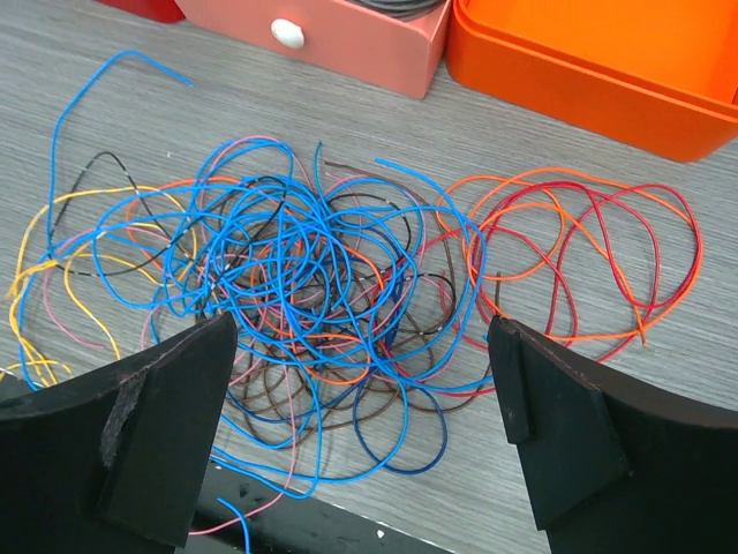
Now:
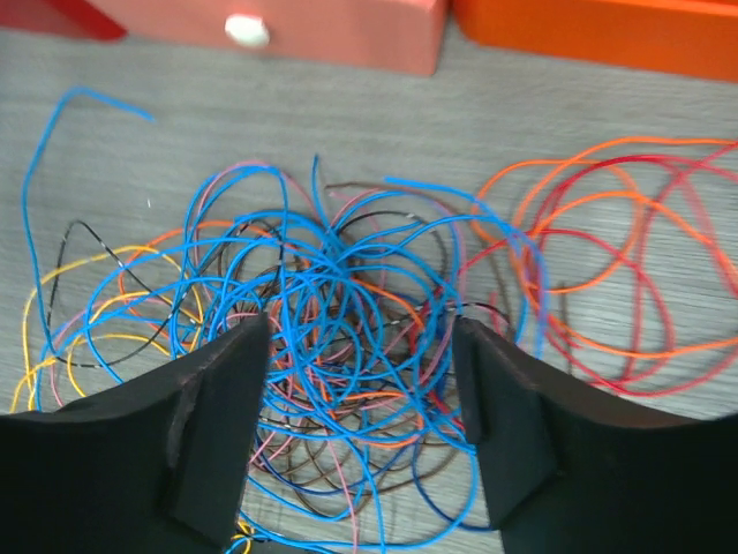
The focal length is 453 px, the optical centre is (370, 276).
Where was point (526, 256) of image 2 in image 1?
[474, 246]
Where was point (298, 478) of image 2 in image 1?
[250, 407]
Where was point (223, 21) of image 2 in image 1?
[270, 21]
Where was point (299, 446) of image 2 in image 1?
[257, 379]
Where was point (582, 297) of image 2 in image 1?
[513, 286]
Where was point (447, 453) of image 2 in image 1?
[386, 401]
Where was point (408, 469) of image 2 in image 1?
[350, 410]
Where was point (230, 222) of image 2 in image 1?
[236, 180]
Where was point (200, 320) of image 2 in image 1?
[193, 256]
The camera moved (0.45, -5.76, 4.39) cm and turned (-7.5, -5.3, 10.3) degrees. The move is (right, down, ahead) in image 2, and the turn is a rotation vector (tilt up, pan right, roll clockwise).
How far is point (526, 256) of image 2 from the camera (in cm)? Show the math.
In image 1: (474, 246)
Lens distortion: small
With the camera's turn undone = (474, 246) rotated by (7.5, 5.3, -10.3) degrees = (509, 161)
Parallax in y = 161 − 256 = -95 px
Pixels from centre = 161 − 276 = -115 px
Depth = (focal length × move down − pixels from centre × move ahead) / parallax = (453 × (-5.76) − (-115) × 4.39) / (-95) = (-2609.28 − (-504.85)) / (-95) = -2104.43 / (-95) = 22.2 cm
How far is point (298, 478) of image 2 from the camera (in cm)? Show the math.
In image 1: (250, 407)
Lens distortion: small
With the camera's turn undone = (250, 407) rotated by (7.5, 5.3, -10.3) degrees = (315, 358)
Parallax in y = 358 − 478 = -120 px
Pixels from centre = 358 − 276 = 82 px
Depth = (focal length × move down − pixels from centre × move ahead) / parallax = (453 × (-5.76) − 82 × 4.39) / (-120) = (-2609.28 − 359.98) / (-120) = -2969.26 / (-120) = 24.7 cm
